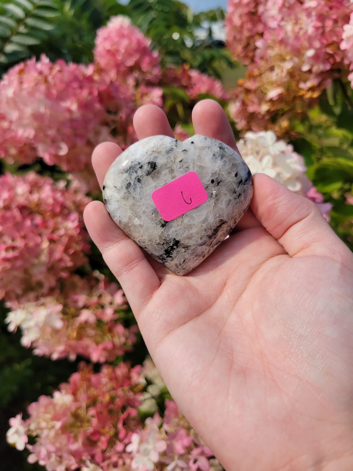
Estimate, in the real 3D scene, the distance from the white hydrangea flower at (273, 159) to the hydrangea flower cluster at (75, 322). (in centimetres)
21.2 cm
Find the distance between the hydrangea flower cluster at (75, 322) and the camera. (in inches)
13.8 in
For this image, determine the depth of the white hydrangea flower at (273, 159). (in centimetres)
33.2 cm
